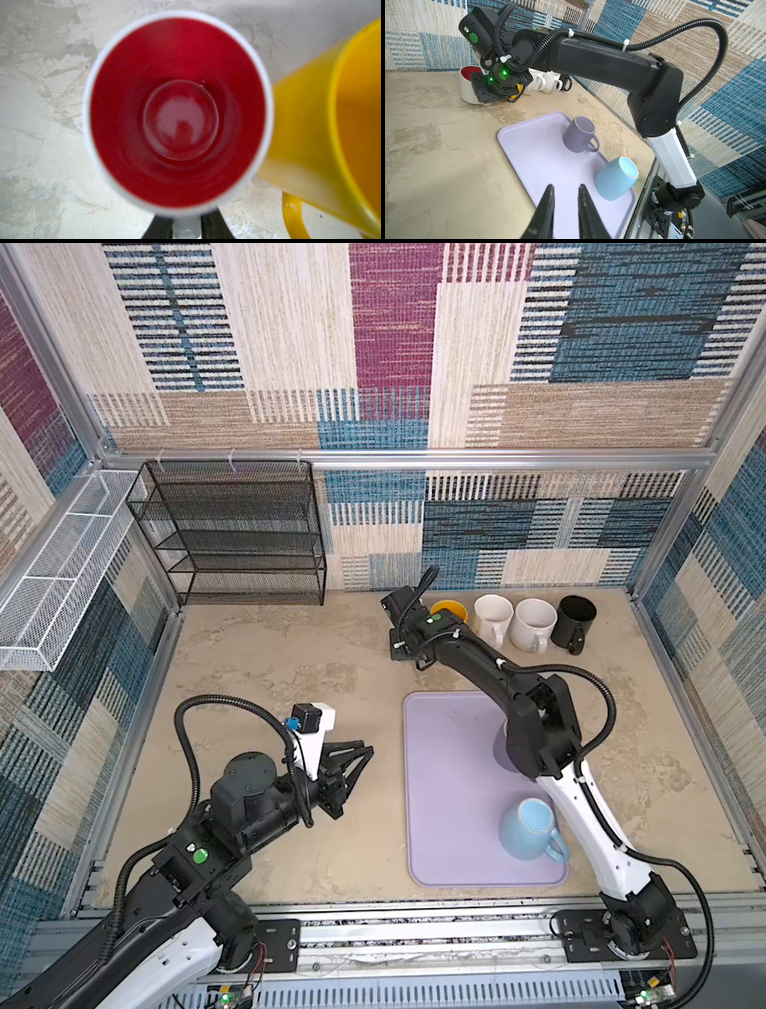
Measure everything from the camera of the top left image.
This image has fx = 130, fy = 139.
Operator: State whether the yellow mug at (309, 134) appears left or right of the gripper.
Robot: right
